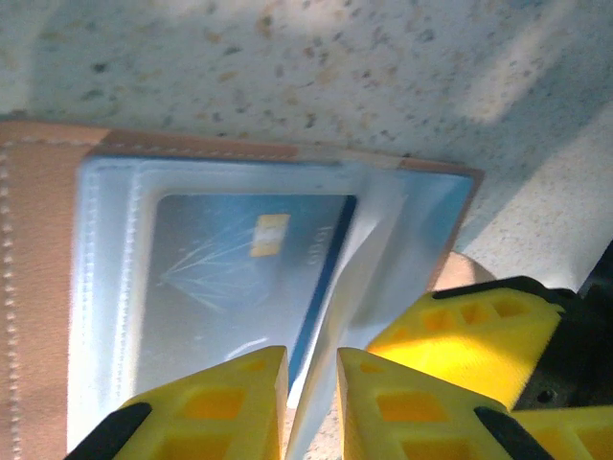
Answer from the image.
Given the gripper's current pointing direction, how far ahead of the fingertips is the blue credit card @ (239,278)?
14 mm.
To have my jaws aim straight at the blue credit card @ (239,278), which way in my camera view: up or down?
Up.
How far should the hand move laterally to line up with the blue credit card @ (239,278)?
Left: 19 mm.
